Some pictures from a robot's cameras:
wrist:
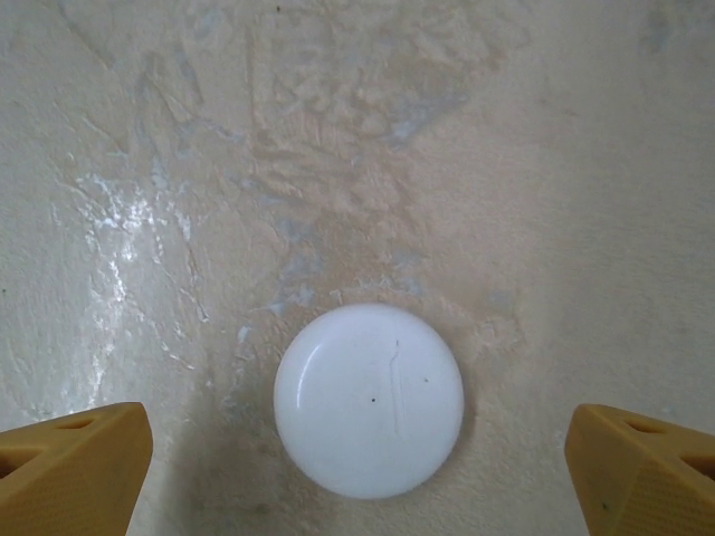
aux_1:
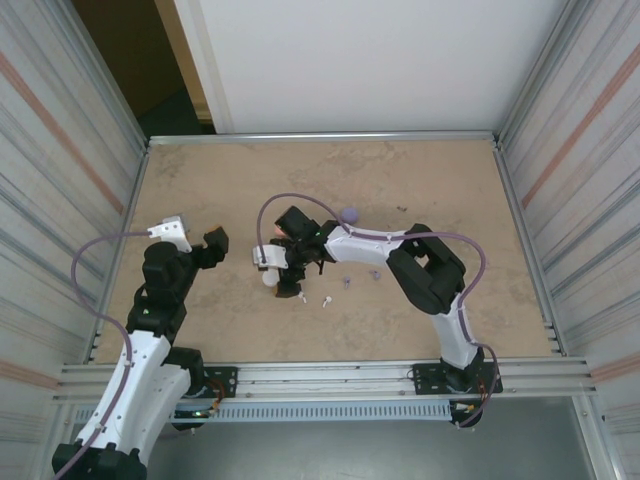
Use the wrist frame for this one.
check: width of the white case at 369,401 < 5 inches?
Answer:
yes
